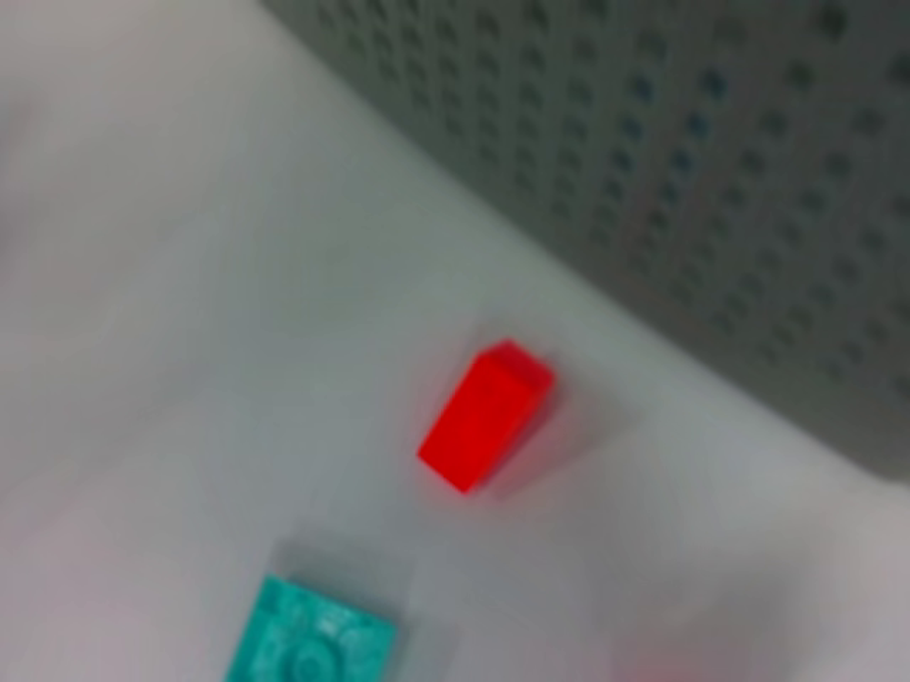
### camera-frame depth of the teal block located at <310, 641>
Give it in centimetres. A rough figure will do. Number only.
20

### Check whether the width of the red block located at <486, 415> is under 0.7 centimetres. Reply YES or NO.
NO

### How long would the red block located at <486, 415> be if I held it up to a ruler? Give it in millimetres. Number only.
36

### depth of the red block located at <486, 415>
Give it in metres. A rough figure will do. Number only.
0.20

